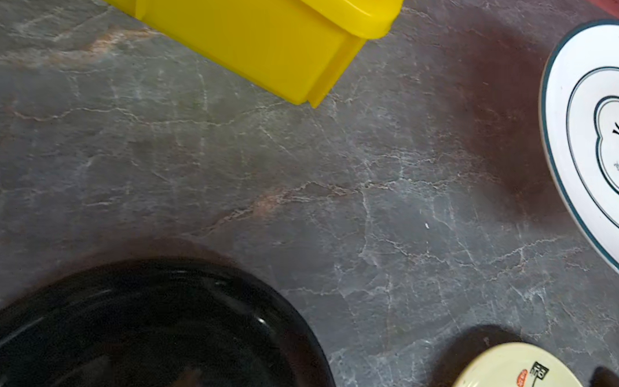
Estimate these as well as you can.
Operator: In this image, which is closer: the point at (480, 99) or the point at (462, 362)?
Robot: the point at (462, 362)
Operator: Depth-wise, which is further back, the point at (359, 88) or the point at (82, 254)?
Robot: the point at (359, 88)
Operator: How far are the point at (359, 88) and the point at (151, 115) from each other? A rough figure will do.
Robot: 5 inches
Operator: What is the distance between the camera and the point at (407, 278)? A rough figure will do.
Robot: 9 inches
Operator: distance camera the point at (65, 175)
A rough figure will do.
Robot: 8 inches
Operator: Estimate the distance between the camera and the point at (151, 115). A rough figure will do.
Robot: 9 inches
